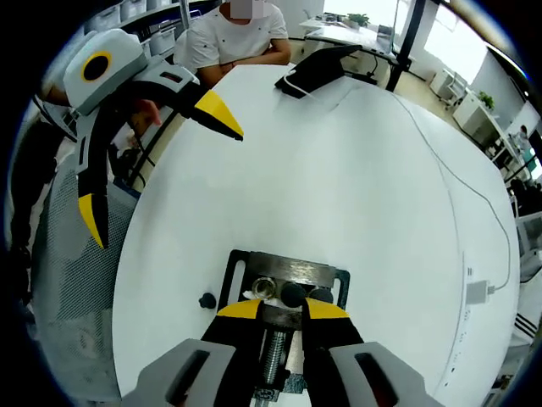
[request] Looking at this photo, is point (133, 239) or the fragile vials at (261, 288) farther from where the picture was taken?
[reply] Point (133, 239), by depth.
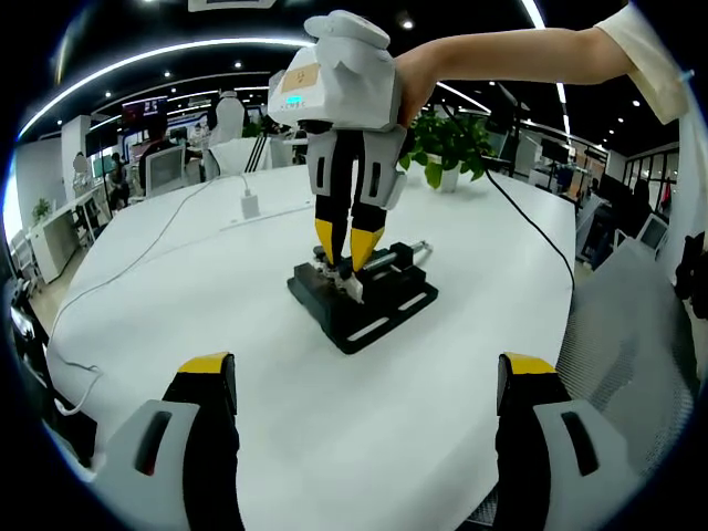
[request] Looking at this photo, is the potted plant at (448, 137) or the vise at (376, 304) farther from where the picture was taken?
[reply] The potted plant, by depth.
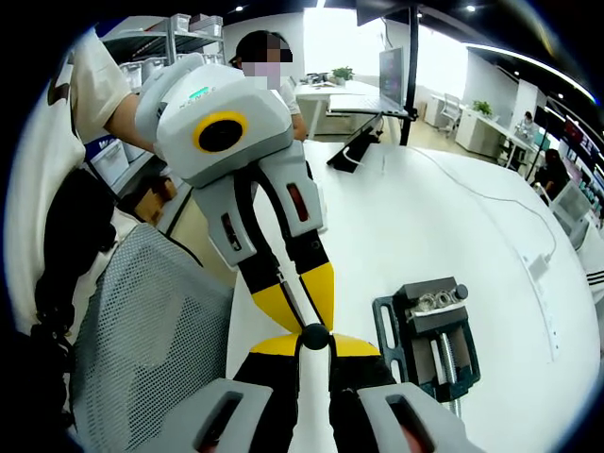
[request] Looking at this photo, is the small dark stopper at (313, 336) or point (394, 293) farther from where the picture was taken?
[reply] Point (394, 293), by depth.
